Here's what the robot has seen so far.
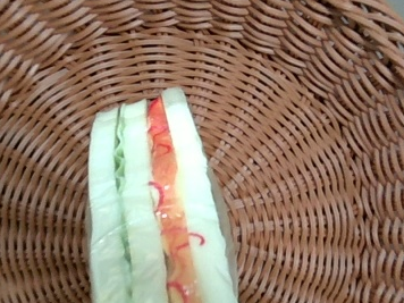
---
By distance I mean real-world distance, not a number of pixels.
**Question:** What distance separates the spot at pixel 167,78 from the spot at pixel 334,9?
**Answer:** 0.088 meters.

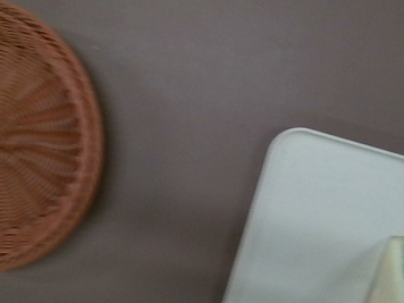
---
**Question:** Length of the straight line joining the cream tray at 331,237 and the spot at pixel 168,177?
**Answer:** 0.198 meters.

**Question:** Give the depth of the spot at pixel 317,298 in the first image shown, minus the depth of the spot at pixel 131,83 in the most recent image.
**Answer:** -0.265 meters.

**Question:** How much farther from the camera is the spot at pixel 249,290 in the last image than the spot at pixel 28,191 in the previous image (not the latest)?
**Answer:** 0.276 meters.

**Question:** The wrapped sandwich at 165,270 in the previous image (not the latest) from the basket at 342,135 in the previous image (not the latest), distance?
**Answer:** 0.137 meters.

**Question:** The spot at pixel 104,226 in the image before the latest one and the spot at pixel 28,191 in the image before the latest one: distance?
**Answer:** 0.087 meters.

